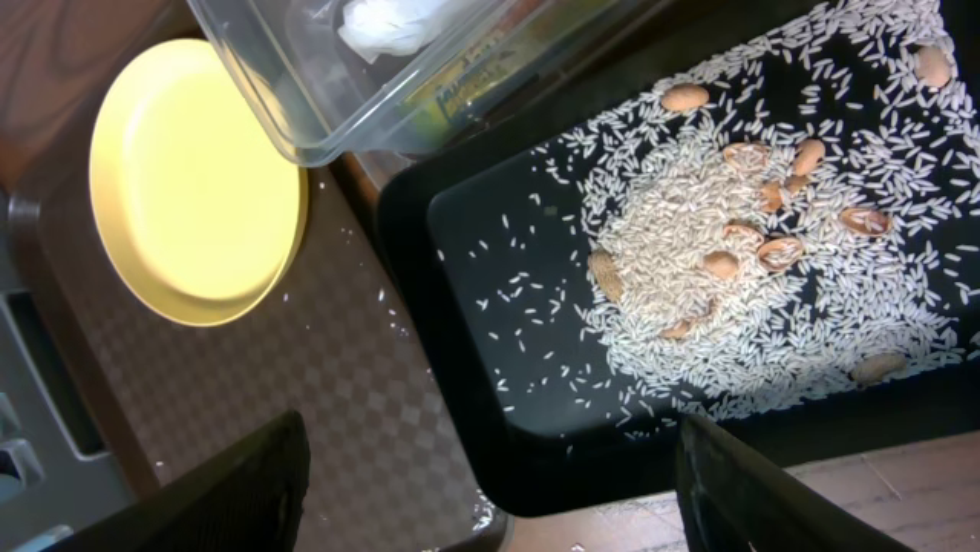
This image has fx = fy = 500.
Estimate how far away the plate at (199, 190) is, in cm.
34.5
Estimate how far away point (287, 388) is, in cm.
34.0
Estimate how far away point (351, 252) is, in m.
0.31
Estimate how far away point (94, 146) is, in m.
0.35
